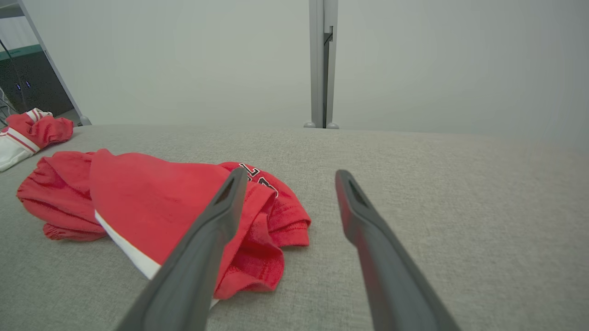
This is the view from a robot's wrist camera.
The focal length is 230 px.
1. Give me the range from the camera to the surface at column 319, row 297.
6.2 inches or so.
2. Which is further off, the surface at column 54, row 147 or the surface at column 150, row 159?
The surface at column 54, row 147, by depth.
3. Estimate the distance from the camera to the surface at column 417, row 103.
About 23.7 inches.
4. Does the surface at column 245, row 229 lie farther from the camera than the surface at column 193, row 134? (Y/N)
N.
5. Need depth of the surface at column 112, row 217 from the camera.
Close to 6.4 inches.
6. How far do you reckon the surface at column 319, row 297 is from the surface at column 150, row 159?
Around 8.0 inches.
